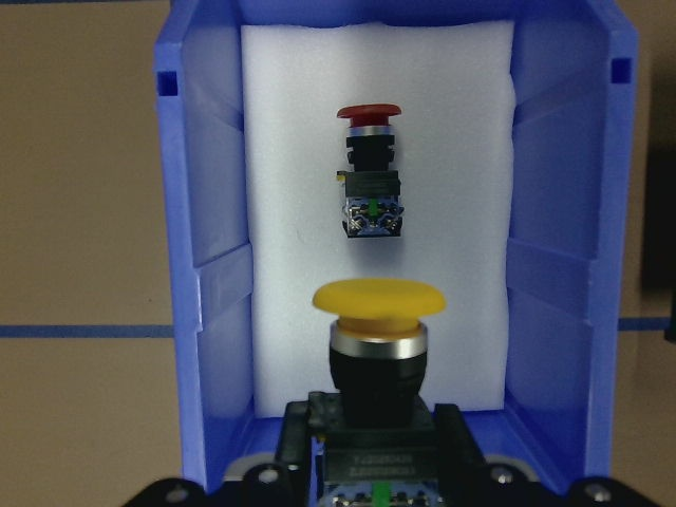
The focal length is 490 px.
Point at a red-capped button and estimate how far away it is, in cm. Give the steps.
Pixel: (362, 115)
Edges: (338, 117), (400, 113)
Size in the image = sqrt((400 - 338)**2 + (117 - 113)**2) = 62 px
Actual size ~ 3.7 cm
Distance from the camera = focal length * actual size / size in the image = 490 * 3.7 / 62 = 29.2 cm
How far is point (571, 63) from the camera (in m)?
0.23
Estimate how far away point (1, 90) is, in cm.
34.2
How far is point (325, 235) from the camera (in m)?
0.32
